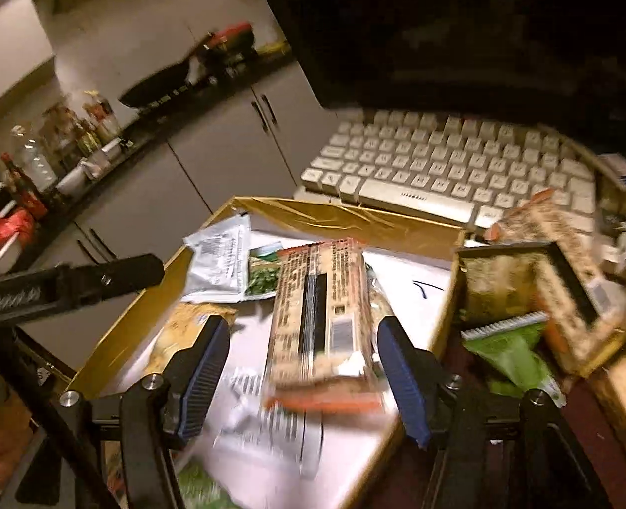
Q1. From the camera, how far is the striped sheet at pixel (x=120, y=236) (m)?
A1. I can't see the striped sheet here.

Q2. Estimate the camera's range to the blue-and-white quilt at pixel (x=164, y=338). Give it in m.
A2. This photo doesn't show any blue-and-white quilt.

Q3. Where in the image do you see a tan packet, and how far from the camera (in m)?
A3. (x=183, y=328), 0.215 m

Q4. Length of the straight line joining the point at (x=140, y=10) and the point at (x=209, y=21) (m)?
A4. 0.364 m

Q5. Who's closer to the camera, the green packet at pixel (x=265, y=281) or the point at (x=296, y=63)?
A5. the green packet at pixel (x=265, y=281)

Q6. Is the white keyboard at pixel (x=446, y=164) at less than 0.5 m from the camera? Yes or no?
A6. yes

